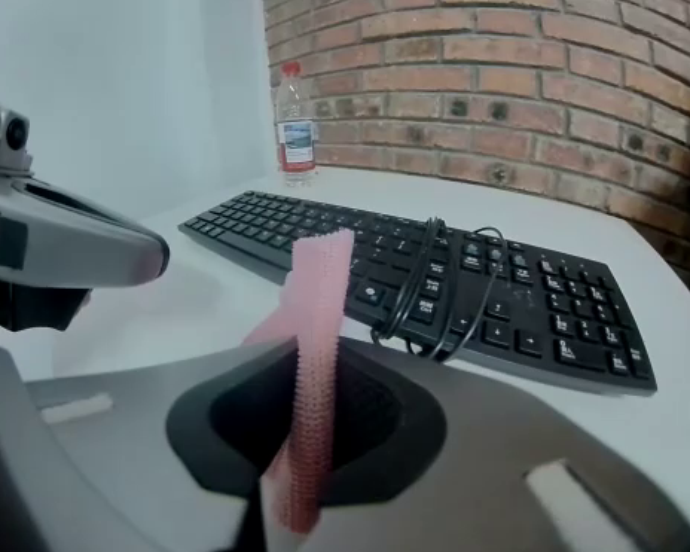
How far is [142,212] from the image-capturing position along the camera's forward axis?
380 millimetres

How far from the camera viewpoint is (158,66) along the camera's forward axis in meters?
0.255

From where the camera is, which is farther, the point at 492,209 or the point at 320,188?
the point at 320,188

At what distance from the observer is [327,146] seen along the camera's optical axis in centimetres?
52.2

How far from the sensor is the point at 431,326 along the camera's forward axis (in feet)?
0.407

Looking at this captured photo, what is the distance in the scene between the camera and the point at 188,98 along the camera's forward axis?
346 millimetres

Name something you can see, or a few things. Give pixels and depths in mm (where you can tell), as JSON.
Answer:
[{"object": "pink cloth", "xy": [316, 302]}, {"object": "red cap", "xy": [290, 70], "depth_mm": 267}, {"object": "black keyboard", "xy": [539, 302]}]

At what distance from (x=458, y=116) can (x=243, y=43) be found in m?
0.592

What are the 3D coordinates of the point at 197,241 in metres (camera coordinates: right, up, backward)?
(-0.183, 0.037, -0.242)

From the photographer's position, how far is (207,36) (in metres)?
0.287

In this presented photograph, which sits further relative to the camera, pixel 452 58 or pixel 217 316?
pixel 452 58

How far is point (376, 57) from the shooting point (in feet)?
1.121

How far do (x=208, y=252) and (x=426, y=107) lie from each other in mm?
476

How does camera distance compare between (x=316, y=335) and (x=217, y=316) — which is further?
(x=217, y=316)

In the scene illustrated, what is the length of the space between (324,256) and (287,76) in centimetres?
37.5

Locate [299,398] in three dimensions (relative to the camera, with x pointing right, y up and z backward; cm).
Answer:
(-1.8, -5.2, -9.1)

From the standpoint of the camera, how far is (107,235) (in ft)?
0.199

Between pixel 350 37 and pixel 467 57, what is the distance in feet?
0.864
